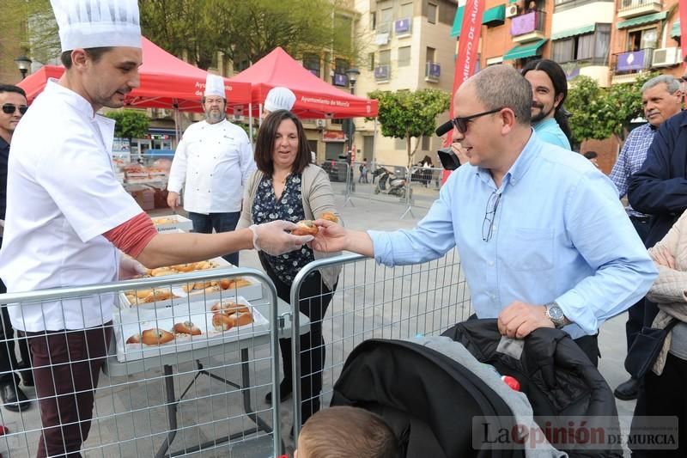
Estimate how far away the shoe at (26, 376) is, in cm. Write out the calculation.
Opposite edges: (24, 364), (28, 387)
Physical span across the view ~ 16.5 cm
Apparent span = sqrt((28 - 24)**2 + (387 - 364)**2) = 23 px
Focal length ~ 450 px
Depth = focal length * physical span / apparent span = 450 * 16.5 / 23 = 322.8 cm
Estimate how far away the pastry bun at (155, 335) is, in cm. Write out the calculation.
Opposite edges: (141, 336), (174, 336)
Physical span across the view ~ 14.0 cm
Apparent span = 174 - 141 = 33 px
Depth = focal length * physical span / apparent span = 450 * 14.0 / 33 = 190.9 cm
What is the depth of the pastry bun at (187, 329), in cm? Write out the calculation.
Opposite edges: (172, 327), (201, 331)
Physical span across the view ~ 12.4 cm
Apparent span = sqrt((201 - 172)**2 + (331 - 327)**2) = 29 px
Depth = focal length * physical span / apparent span = 450 * 12.4 / 29 = 192.4 cm
